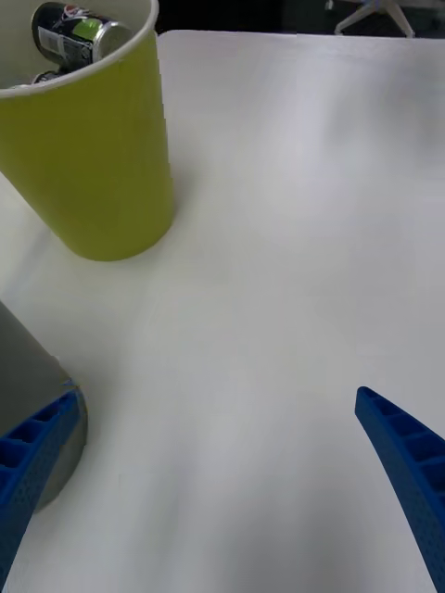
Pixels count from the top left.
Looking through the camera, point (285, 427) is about 340 mm away.
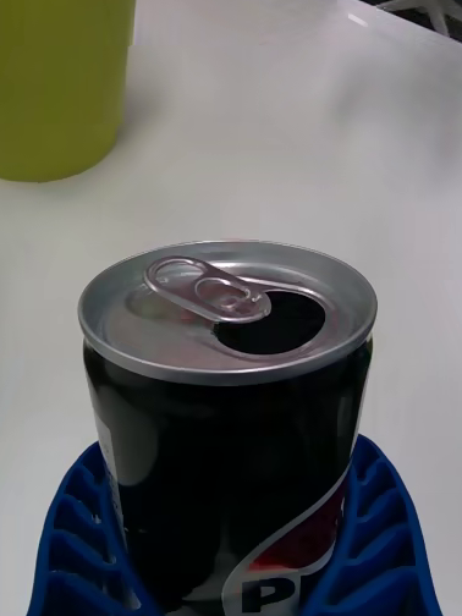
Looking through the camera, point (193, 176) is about 458 mm away.
